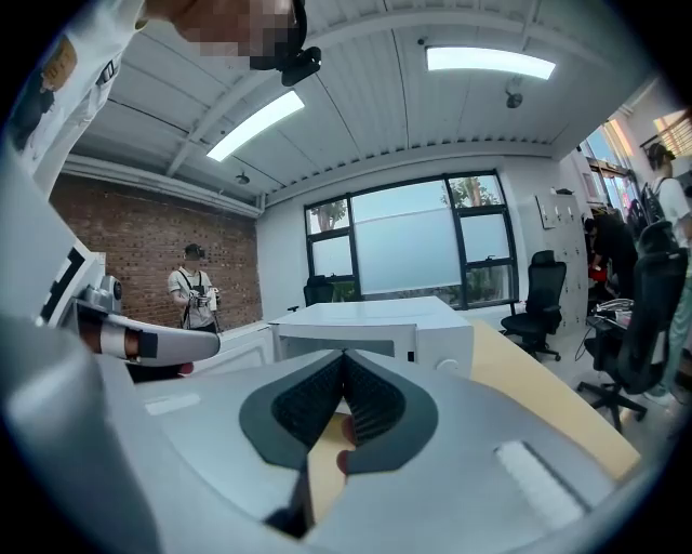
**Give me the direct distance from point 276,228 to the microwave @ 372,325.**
334 centimetres

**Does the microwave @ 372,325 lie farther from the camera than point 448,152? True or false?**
false

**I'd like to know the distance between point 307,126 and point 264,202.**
192 centimetres

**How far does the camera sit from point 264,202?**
298 centimetres

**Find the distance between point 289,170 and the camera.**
235 centimetres

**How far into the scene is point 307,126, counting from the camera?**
152 centimetres

